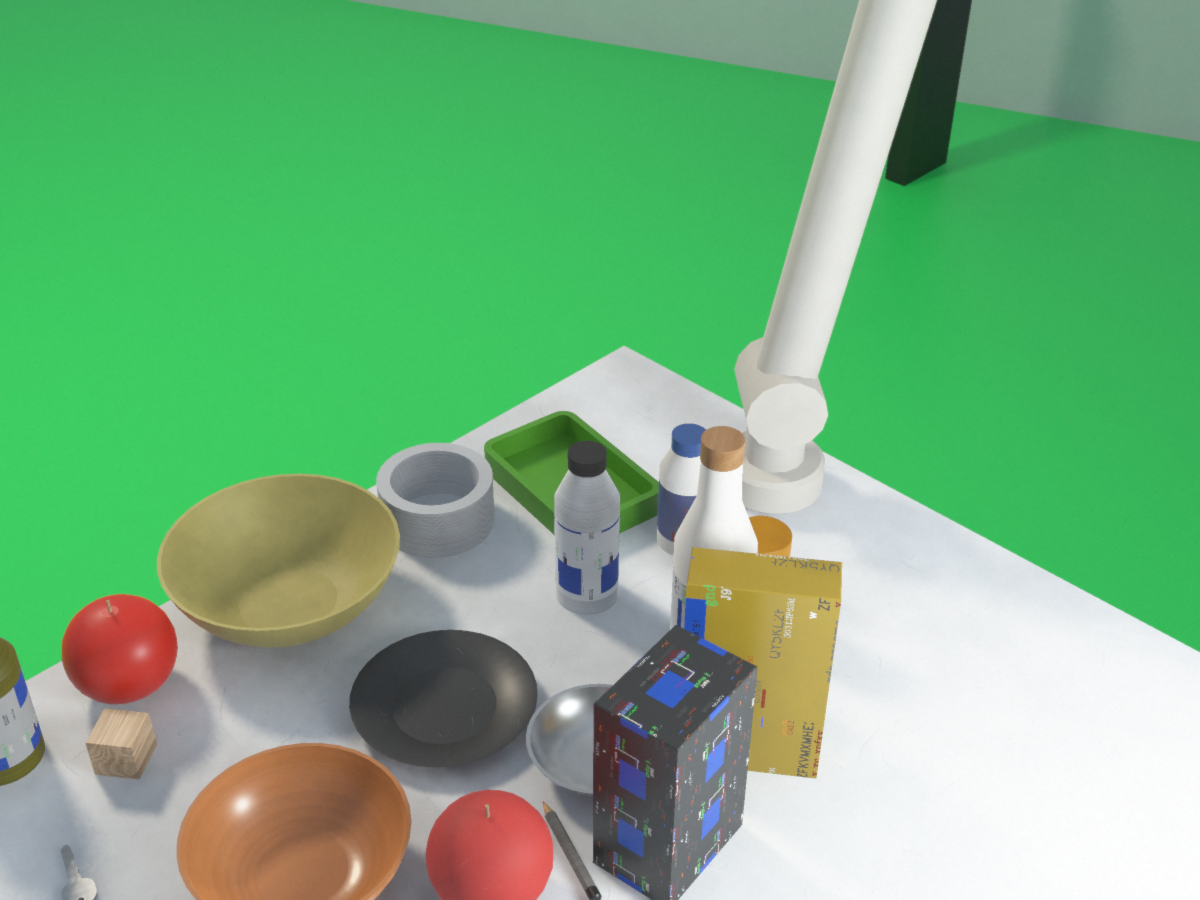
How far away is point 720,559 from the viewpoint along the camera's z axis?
1.002 m

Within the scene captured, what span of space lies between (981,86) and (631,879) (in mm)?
3400

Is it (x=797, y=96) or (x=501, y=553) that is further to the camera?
(x=797, y=96)

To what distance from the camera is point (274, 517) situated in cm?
126.2

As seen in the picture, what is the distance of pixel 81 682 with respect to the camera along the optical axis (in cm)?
109.4

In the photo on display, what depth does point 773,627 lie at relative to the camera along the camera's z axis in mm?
995

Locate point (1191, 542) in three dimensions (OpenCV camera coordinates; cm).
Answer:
(102.1, 16.0, 258.0)

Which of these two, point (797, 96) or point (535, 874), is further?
point (797, 96)

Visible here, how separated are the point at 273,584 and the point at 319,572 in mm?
39

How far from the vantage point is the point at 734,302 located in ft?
10.514

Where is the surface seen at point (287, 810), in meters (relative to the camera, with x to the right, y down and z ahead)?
(-0.217, 0.251, 1.039)

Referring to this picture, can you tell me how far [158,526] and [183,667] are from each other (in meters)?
1.503

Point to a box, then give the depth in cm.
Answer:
(776, 638), 100.0 cm

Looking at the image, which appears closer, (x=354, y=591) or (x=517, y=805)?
(x=517, y=805)

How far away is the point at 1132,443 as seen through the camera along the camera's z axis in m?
2.808

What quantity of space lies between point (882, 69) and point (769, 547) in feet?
1.198

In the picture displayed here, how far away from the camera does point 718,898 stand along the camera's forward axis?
99.5 centimetres

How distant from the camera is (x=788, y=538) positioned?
1.158 m
